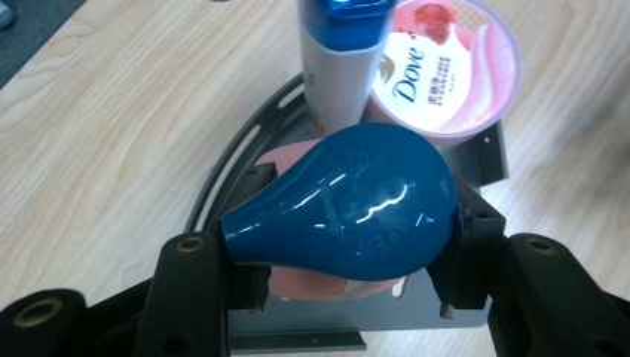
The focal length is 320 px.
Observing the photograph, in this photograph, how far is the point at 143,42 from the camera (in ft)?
0.918

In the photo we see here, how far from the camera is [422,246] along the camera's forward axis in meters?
0.074

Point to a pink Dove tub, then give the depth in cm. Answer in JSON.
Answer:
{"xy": [447, 63], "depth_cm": 19.3}

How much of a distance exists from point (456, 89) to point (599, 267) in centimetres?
18.2

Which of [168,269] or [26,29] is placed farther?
[26,29]

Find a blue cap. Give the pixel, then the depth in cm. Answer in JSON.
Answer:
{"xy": [345, 27], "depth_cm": 10.3}

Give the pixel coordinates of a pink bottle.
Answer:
(293, 158)

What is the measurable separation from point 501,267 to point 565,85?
27.3cm

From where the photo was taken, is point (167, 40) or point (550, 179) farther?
point (167, 40)

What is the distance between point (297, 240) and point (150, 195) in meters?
0.222

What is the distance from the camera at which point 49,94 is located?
0.272 meters

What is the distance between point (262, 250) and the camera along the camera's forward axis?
2.93 inches

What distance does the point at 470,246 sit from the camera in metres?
0.075

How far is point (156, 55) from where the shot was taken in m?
0.277

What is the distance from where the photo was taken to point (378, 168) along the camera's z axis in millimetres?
73

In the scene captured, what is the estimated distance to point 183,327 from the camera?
5.1cm

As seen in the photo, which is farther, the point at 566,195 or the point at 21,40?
the point at 21,40

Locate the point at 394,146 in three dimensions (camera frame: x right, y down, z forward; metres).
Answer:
(0.019, -0.008, 0.077)

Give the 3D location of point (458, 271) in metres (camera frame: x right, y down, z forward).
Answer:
(0.034, 0.022, 0.077)
